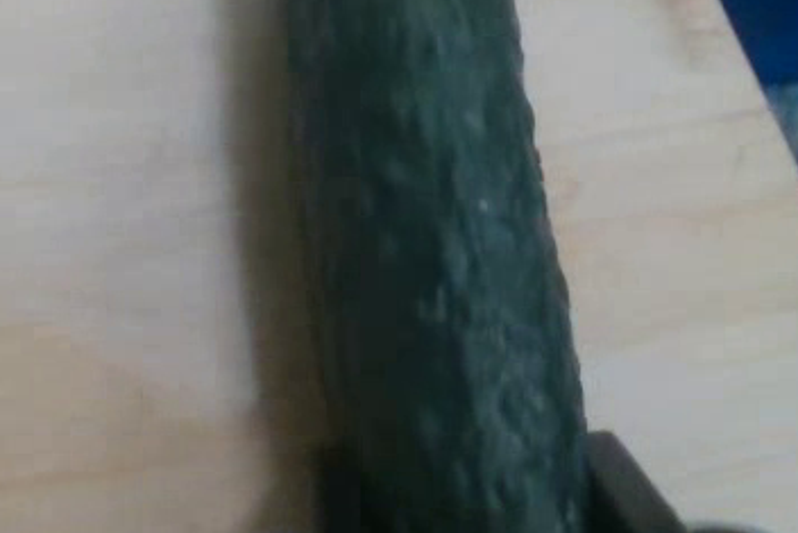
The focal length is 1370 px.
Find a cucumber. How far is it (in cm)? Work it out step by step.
Position in the image: (450, 364)
Opposite edges: (310, 260), (550, 223)
Size in pixels = sqrt((550 - 310)^2 + (260 - 223)^2) = 243 px
Actual size ≈ 3.3 cm
Distance from the camera = focal length * actual size / size in pixels = 1370 * 3.3 / 243 = 18.6 cm
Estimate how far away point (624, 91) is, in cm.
25.5
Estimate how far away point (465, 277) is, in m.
0.174
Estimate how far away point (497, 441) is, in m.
0.166
